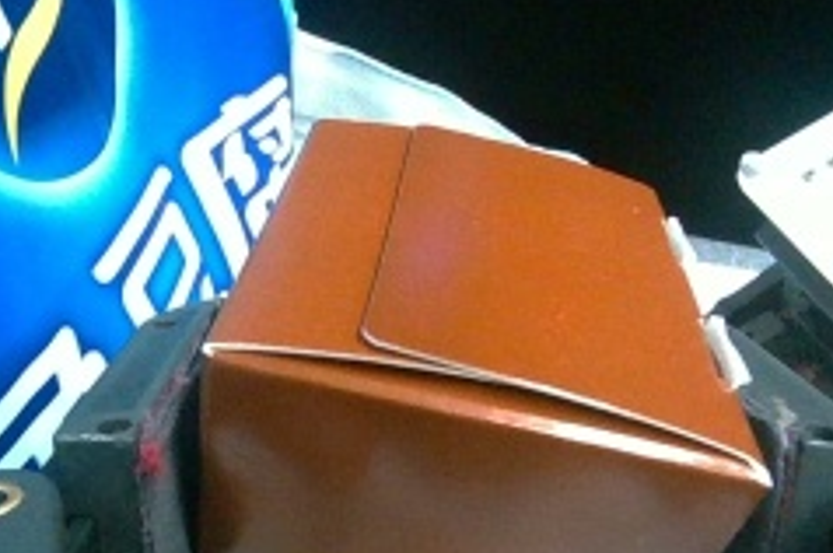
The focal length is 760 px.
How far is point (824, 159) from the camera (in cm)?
23.5
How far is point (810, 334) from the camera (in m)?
0.260
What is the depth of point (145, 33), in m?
0.133
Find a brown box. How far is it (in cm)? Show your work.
Position in the image: (488, 484)
Endpoints: (206, 435), (755, 453)
Span in the image = √((755 − 206)² + (453 − 435)²) = 549 px
Actual span ≈ 5.1 cm
Depth = focal length × actual span / span in the image = 760 × 5.1 / 549 = 7.1 cm
